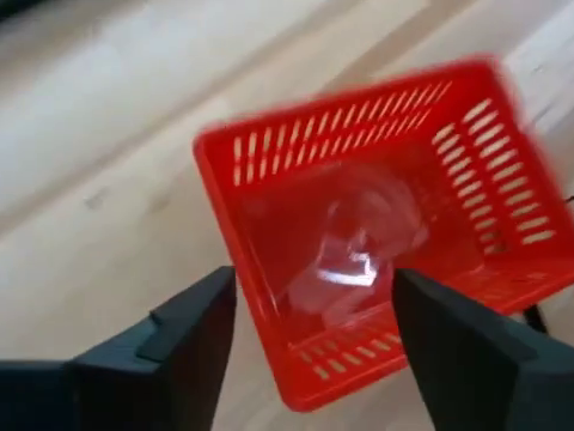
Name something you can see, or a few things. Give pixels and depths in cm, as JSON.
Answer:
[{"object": "red basket", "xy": [386, 222], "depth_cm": 22.7}]

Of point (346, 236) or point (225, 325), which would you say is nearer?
point (225, 325)

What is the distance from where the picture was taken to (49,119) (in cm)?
21.2

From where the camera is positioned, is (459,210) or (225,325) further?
(459,210)

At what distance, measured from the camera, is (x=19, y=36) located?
0.713 ft

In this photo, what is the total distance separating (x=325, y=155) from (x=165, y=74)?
106mm

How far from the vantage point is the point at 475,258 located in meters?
0.231

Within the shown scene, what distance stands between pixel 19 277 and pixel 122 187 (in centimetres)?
6.6

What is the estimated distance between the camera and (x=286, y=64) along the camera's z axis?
0.803 ft

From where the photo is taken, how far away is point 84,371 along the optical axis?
0.037m

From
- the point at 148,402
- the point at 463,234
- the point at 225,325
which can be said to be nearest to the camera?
the point at 148,402

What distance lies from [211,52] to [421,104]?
0.129 m

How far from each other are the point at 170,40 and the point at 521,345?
9.44 inches

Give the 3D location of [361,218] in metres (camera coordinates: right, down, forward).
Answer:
(0.043, 0.002, 0.225)

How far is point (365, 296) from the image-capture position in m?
0.214

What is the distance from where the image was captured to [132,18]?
232 millimetres

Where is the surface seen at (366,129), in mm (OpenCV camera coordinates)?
(43, -47, 212)

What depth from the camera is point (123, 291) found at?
19.7 cm
